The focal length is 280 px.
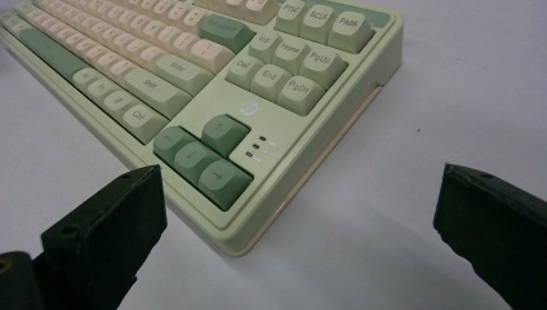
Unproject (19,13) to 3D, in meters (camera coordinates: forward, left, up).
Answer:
(0.280, 0.253, 0.142)

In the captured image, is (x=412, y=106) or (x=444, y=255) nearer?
(x=444, y=255)

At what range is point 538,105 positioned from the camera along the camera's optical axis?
0.139 m

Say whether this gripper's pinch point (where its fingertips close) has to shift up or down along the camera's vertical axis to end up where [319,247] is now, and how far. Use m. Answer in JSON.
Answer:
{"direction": "down", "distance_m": 0.032}

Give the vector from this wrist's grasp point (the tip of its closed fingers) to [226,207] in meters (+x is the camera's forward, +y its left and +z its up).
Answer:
(0.006, 0.028, -0.014)

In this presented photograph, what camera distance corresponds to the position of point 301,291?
0.375 ft

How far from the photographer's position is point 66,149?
192 mm

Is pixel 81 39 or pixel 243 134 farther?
pixel 81 39

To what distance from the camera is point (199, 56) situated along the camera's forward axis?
0.550 feet

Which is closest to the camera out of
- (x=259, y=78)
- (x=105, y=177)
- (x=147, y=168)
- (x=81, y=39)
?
(x=147, y=168)

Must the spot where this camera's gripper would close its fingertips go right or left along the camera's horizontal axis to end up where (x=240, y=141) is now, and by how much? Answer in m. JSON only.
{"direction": "left", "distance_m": 0.024}

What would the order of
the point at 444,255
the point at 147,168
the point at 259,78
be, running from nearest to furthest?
the point at 147,168, the point at 444,255, the point at 259,78

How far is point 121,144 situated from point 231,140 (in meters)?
0.067

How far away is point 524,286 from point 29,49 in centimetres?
34.2

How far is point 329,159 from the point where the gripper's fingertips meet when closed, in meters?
0.040

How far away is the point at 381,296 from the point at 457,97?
11.3 cm

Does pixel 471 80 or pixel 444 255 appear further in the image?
pixel 471 80

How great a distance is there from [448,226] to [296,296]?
0.064 m

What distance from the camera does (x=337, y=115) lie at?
0.137 meters

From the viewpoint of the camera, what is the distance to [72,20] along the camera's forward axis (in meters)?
0.238

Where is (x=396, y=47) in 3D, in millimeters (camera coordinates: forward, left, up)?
(156, -70, 61)

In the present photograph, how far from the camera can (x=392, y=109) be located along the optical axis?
0.155 metres

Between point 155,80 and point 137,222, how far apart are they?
115 mm

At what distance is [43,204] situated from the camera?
0.553ft

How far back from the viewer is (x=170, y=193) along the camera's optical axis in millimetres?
130

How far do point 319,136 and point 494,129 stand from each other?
0.287ft

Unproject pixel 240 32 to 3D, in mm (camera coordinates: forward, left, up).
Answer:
(167, 19, 73)
